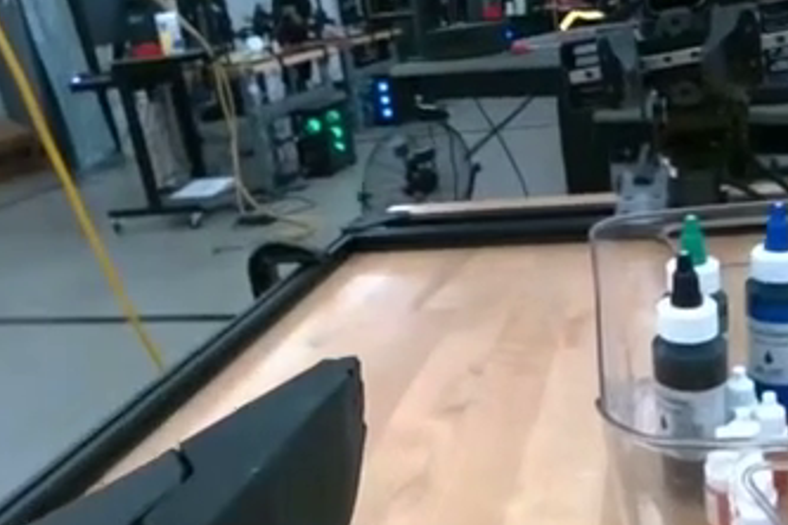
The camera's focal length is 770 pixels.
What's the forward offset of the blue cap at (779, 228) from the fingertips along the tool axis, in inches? 10.7 in.
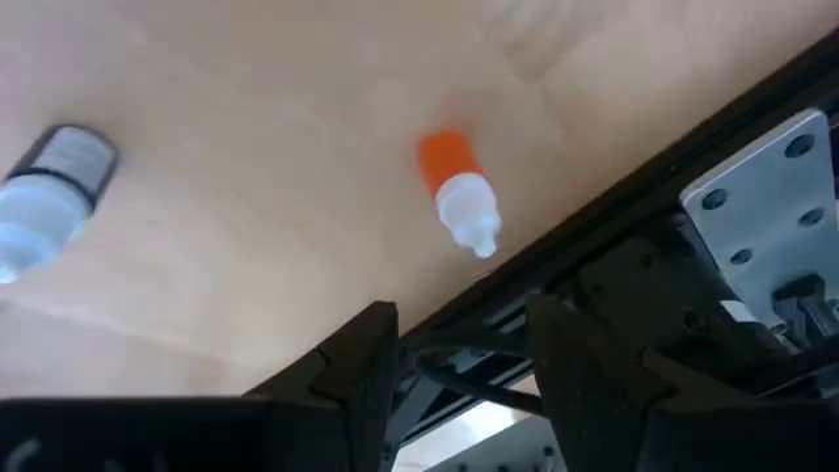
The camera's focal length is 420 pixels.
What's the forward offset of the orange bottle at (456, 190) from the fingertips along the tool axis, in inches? 1.1 in.
